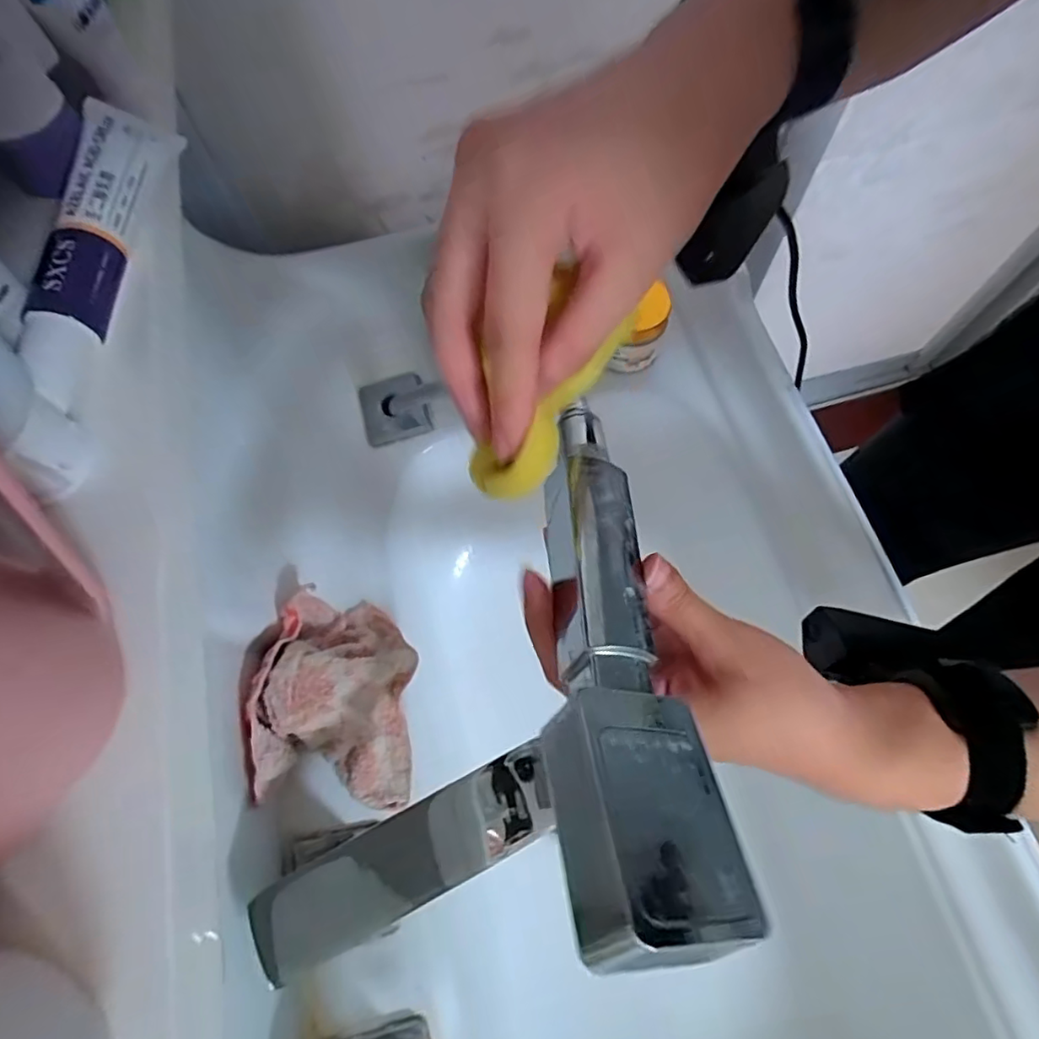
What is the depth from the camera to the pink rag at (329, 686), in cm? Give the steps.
Edges: (366, 601), (366, 806)
Actual size across the line of sight: about 13.6 cm
Size in the image = 806 - 601 = 205 px
Focal length: about 580 px
Distance = focal length * actual size / size in the image = 580 * 13.6 / 205 = 38.5 cm
